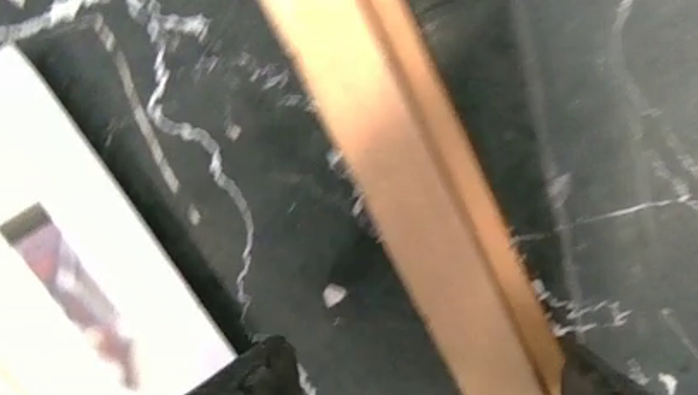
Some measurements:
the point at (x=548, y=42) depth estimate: 140 mm
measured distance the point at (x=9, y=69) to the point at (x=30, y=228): 33 mm
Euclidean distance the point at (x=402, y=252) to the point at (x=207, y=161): 45 mm
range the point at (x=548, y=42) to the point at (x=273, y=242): 69 mm
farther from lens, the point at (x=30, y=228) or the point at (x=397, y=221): The point at (x=30, y=228)
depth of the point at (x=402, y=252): 144 mm
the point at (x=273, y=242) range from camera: 160 mm
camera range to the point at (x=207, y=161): 158 mm
